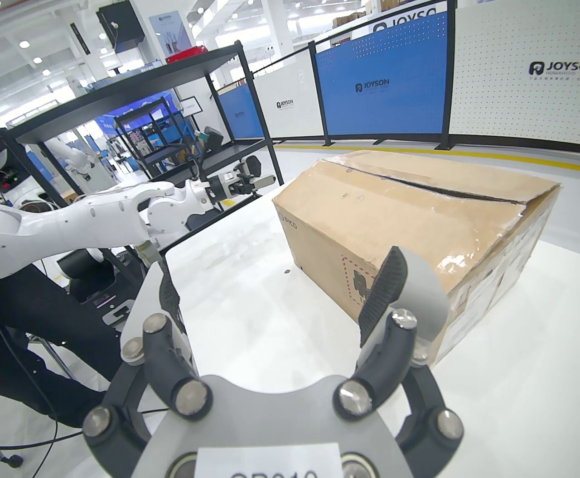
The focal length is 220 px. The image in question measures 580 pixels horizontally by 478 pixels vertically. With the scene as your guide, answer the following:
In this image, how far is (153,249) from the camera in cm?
102.7

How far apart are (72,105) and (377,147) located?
2.481m

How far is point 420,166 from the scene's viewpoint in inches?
11.87

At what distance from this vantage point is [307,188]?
354 mm

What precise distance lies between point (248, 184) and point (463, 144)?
234.8 centimetres

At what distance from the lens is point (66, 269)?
113.7cm

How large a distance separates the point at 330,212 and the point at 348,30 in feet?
8.542

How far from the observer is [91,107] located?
0.681 metres

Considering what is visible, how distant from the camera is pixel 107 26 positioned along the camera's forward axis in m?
2.705

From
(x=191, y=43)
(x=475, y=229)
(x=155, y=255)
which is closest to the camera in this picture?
(x=475, y=229)

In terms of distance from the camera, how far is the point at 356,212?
0.885ft

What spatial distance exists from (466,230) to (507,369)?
0.660ft

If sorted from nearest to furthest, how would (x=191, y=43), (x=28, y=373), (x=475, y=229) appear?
(x=475, y=229), (x=28, y=373), (x=191, y=43)

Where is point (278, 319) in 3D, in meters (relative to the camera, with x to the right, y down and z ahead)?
(0.003, 0.131, 0.397)

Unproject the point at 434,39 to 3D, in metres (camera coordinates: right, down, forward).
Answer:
(1.259, -1.659, 1.492)

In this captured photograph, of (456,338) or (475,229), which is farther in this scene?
(456,338)

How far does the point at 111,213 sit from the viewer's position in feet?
1.359

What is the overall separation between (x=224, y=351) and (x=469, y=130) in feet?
8.257

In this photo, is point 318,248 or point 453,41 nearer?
point 318,248

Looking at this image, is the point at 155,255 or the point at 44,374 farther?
the point at 155,255

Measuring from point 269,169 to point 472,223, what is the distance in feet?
8.917

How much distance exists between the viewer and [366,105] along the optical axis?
2.246m

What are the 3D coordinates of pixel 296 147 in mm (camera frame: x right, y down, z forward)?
(283, -1466, 3168)
